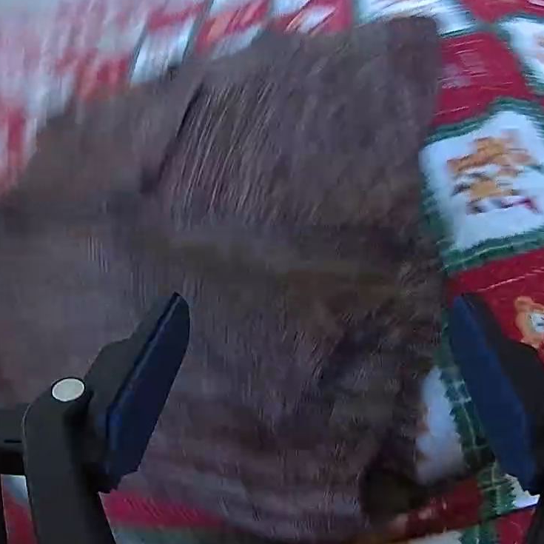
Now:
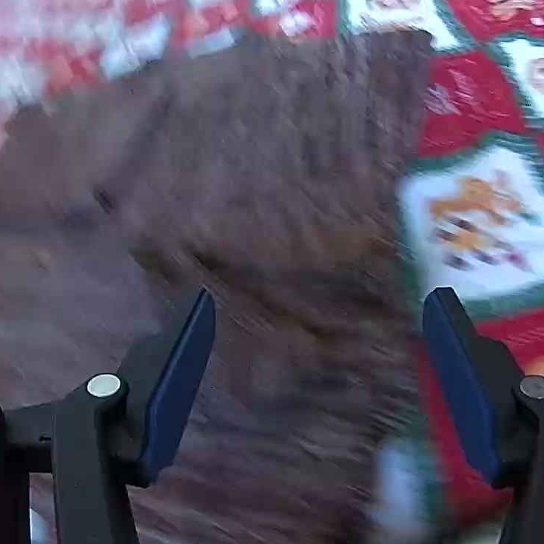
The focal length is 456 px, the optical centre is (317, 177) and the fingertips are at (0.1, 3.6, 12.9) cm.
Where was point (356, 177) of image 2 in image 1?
[380, 146]
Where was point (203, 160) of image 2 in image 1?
[237, 145]
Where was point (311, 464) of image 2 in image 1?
[353, 400]
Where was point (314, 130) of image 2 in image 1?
[340, 110]
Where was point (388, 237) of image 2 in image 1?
[414, 193]
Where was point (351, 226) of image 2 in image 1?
[379, 188]
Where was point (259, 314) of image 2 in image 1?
[296, 271]
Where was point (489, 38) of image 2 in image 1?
[494, 19]
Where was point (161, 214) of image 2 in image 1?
[199, 196]
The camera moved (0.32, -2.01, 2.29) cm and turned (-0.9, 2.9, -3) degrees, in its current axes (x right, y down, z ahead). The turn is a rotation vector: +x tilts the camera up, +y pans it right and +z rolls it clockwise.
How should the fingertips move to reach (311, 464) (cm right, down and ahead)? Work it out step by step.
Match in image 1: (353, 400)
Lens distortion: too large to triangulate
Depth ≈ 14.3 cm
Right of the camera ≈ -0.2 cm
Down from the camera ≈ 10.5 cm
Offset = (right, down, depth) - fingertips = (-0.2, 10.5, 14.3) - (0.1, 3.6, 12.9) = (-0.3, 6.9, 1.4) cm
Would the fingertips close on that exact spot? no
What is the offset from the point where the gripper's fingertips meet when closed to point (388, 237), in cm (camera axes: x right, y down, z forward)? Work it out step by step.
Match in image 1: (414, 193)
Lens distortion: small
Without the rotation = (414, 193) rotated by (0.9, -2.9, 3) degrees = (389, 190)
Shift in y = 190 - 237 = -47 px
Pixels from centre = 190 - 177 = 13 px
Depth = (focal length × move down - pixels from centre × move ahead) / shift = (456 × (-2.01) - 13 × 2.29) / (-47) = (-916.56 - 29.77) / (-47) = -946.33 / (-47) = 20.1 cm
Right of the camera = (x - centre x) × depth / focal length = (388 - 317) × 20.1 / 456 = 3.1 cm
Down from the camera = (y - centre y) × depth / focal length = (237 - 177) × 20.1 / 456 = 2.6 cm
Offset = (right, down, depth) - fingertips = (3.1, 2.6, 20.1) - (0.1, 3.6, 12.9) = (3.0, -1.0, 7.2) cm
Would the fingertips close on that exact spot? no
